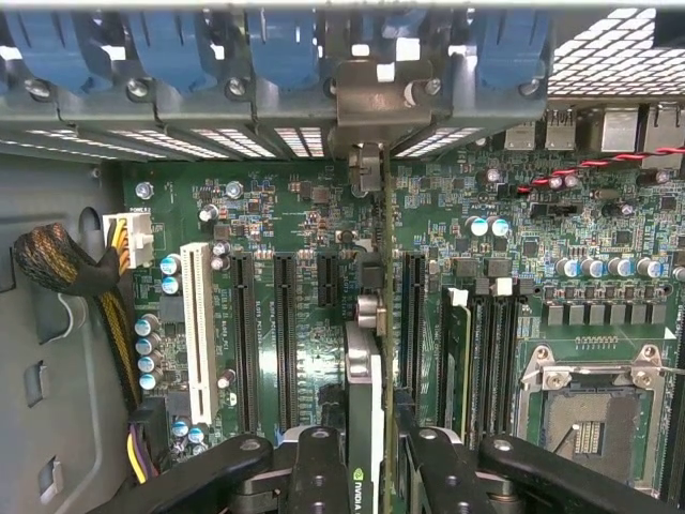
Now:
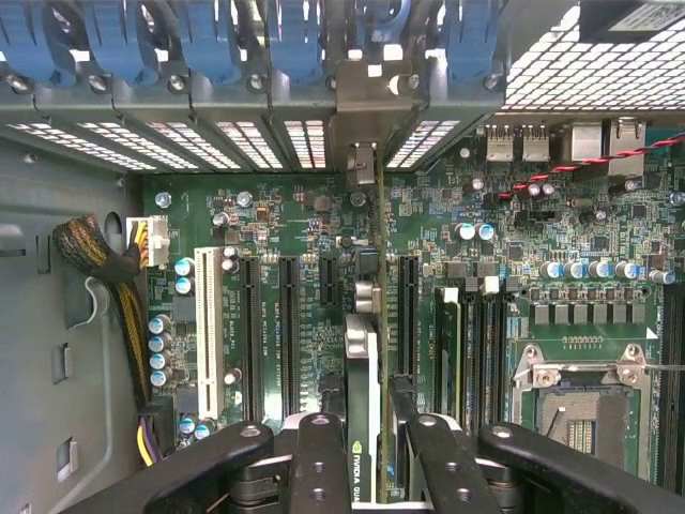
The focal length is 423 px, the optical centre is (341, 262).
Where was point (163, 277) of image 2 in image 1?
[148, 275]
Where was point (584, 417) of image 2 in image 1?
[593, 418]
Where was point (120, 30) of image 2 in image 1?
[53, 28]
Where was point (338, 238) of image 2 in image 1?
[338, 232]
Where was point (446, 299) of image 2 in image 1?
[455, 302]
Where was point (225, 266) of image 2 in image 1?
[214, 265]
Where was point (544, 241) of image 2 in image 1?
[562, 236]
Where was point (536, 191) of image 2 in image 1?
[558, 182]
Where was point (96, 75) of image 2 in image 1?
[34, 79]
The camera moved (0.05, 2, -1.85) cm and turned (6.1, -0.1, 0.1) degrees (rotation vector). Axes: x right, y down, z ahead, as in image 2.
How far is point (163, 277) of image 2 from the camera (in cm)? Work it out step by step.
Same point in image 1: (148, 275)
Lens distortion: small
With the camera's turn undone = (148, 275) rotated by (-6.1, 0.1, -0.1) degrees = (147, 321)
Shift in y = 321 - 277 = 44 px
Pixels from centre = 321 - 262 = 59 px
Depth = (focal length * move down - pixels from centre * move ahead) / shift = (423 * 2 - 59 * (-1.85)) / 44 = (846 - (-109.15)) / 44 = 955.15 / 44 = 21.7 cm
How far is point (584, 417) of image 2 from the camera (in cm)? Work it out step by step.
Same point in image 1: (593, 418)
Lens distortion: small
With the camera's turn undone = (593, 418) rotated by (-6.1, 0.1, -0.1) degrees = (606, 471)
Shift in y = 471 - 417 = 54 px
Pixels from centre = 471 - 262 = 209 px
Depth = (focal length * move down - pixels from centre * move ahead) / shift = (423 * 2 - 209 * (-1.85)) / 54 = (846 - (-386.65)) / 54 = 1232.65 / 54 = 22.8 cm
